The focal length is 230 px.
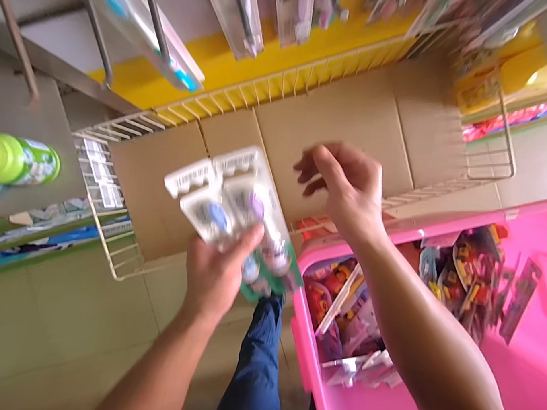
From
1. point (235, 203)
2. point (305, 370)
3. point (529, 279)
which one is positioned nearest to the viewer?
point (235, 203)

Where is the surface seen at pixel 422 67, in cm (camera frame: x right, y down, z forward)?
(35.6, -32.8, 55.6)

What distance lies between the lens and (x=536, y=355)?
507 mm

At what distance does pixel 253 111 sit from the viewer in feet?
1.918

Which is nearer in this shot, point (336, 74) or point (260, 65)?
point (260, 65)

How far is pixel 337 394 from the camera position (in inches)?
19.13

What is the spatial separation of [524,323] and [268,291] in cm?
61.7

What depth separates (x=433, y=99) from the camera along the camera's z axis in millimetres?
555

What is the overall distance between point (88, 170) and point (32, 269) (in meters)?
1.693

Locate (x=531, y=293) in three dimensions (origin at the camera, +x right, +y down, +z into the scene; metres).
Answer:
(0.553, 0.190, 0.501)

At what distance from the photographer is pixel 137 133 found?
0.583 metres

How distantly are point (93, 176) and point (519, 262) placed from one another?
3.200 feet

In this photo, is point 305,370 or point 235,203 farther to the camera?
point 305,370

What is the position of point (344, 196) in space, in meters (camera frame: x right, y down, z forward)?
(0.073, -0.009, 0.241)

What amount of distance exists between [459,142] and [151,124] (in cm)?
74.4

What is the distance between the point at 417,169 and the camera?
0.590 meters

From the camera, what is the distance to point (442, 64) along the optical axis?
55.0cm

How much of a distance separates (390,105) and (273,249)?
0.505 m

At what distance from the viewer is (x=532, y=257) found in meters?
0.490

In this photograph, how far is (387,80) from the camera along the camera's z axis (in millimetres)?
569

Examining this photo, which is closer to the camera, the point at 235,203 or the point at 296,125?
the point at 235,203

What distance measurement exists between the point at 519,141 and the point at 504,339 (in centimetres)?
116.1

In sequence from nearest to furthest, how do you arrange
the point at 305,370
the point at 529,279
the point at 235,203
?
the point at 235,203 → the point at 305,370 → the point at 529,279
